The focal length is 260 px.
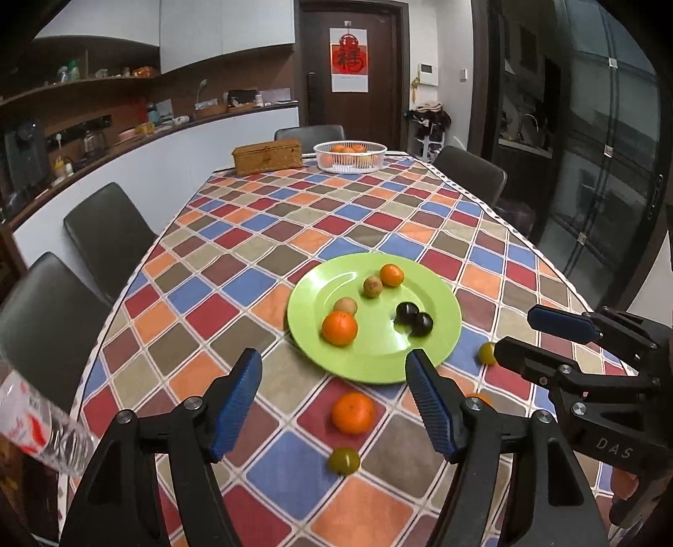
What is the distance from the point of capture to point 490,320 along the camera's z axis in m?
0.312

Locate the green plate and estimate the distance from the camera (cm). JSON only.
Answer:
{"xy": [437, 294], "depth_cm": 33.3}

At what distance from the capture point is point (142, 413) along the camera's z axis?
21.7cm

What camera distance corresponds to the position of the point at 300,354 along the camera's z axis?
28.8 centimetres

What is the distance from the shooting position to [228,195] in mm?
707

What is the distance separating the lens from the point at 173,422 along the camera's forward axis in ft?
0.206

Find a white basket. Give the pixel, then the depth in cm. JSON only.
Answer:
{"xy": [351, 156], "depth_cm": 75.3}

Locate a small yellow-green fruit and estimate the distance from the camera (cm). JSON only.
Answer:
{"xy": [488, 353], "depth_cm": 25.4}

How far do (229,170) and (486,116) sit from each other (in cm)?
178.8

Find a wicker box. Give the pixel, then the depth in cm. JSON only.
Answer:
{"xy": [267, 155], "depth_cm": 82.2}

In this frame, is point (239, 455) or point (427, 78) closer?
point (239, 455)

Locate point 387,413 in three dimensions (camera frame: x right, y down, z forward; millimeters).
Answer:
(53, 126, 230)

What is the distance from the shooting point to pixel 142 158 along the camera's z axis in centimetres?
98.7

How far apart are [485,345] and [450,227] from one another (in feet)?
1.082

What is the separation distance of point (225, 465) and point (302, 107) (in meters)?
2.235

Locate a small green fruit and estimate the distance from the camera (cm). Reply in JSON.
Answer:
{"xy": [343, 460], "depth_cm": 17.9}

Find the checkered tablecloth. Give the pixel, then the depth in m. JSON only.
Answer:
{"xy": [260, 248], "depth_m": 0.461}

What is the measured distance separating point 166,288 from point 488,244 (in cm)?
62.4

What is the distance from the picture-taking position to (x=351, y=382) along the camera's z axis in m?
0.259

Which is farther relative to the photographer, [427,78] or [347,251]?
[427,78]

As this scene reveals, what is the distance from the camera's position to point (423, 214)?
0.557m

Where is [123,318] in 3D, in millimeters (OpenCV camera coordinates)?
(-360, 55, 332)
